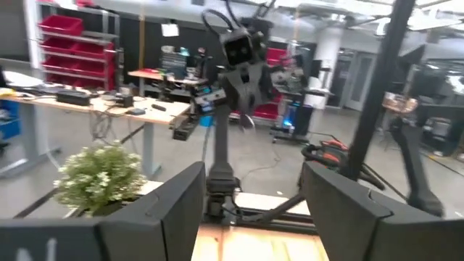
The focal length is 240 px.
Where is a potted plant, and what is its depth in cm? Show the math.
Pixel: (101, 177)
Edge pixels: (84, 148), (109, 203)
Apparent size = √((109 − 84)² + (203 − 148)²) = 60 px
Actual size ≈ 14.6 cm
Distance from the camera = focal length × actual size ÷ apparent size = 240 × 14.6 ÷ 60 = 58.4 cm
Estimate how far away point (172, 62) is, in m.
4.464
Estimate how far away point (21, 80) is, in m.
2.143
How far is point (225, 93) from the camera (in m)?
0.356
